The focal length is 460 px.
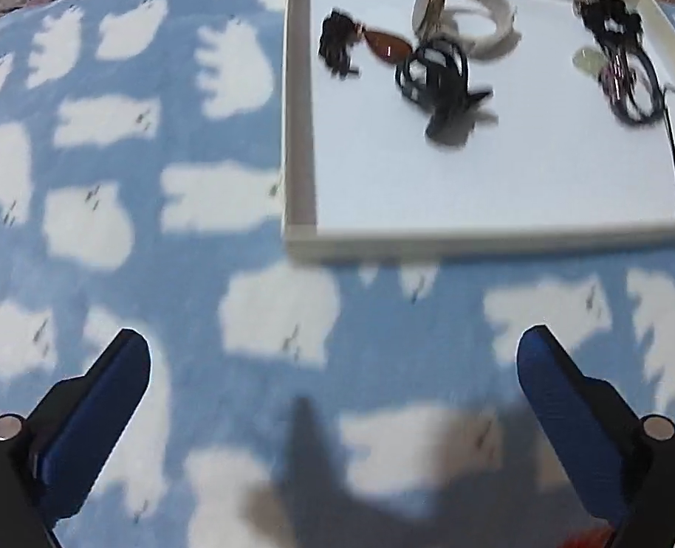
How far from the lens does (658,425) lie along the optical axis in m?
0.07

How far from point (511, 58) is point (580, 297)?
17.4cm

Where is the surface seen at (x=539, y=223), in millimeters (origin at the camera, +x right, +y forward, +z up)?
(114, 238, 26)

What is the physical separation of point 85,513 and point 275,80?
268 mm

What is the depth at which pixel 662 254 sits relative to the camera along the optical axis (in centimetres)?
23.5

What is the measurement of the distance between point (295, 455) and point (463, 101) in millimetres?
202

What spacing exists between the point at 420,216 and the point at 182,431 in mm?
161

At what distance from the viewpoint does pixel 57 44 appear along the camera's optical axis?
0.27 metres

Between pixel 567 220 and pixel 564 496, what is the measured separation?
153 millimetres

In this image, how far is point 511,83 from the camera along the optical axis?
270mm

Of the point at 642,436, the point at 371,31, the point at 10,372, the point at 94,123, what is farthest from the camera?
the point at 371,31

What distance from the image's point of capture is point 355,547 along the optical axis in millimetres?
181

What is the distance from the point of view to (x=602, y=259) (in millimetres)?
232

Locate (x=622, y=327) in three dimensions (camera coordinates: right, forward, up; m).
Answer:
(0.159, 0.219, -0.036)

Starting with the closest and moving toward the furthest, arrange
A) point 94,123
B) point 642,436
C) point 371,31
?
point 642,436 → point 94,123 → point 371,31

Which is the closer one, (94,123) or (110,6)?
(94,123)

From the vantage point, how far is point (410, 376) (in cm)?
20.9

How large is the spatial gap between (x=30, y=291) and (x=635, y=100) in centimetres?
42.5

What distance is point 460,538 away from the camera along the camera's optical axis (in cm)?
18.2

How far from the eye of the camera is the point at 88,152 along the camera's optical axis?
0.24 m

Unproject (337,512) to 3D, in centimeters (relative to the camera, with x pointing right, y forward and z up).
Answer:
(0.0, 18.6, -10.8)

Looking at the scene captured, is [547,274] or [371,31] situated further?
[371,31]

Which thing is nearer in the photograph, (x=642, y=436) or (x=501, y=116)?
(x=642, y=436)
